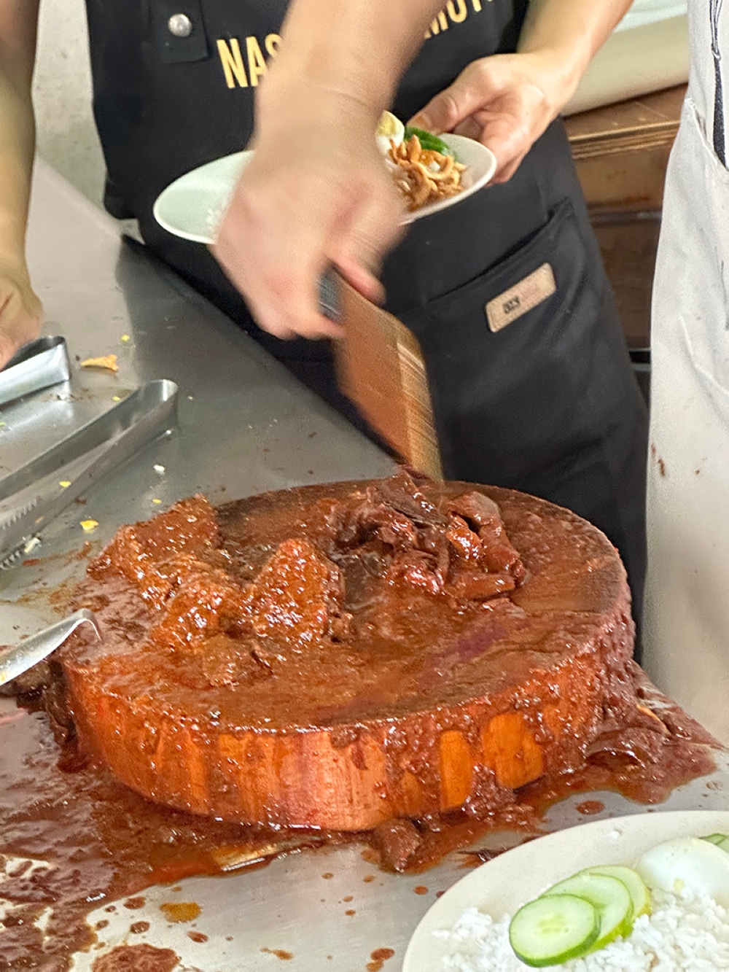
(1) Would you mind estimating how wide the cucumber slice @ (602, 900) is in cm? Use a full sentence.
Solution: The real width of the cucumber slice @ (602, 900) is roughly 3.7 cm.
(2) If you measured the white plate @ (223, 176) with a tape, what would you get along its longest side in cm? Use a full sentence.
Solution: The maximum extent of the white plate @ (223, 176) is roughly 25.6 cm.
(3) Say the depth of the white plate @ (223, 176). Report lengths in cm. Use a full sentence.
Solution: Measured from the camera, the white plate @ (223, 176) is 135.9 cm away.
(4) Next: the cooked meat piece @ (160, 546) or the cucumber slice @ (602, 900), which is closer to the camera? Use a full sentence.
Solution: Between the cooked meat piece @ (160, 546) and the cucumber slice @ (602, 900), the one more in the foreground is the cucumber slice.
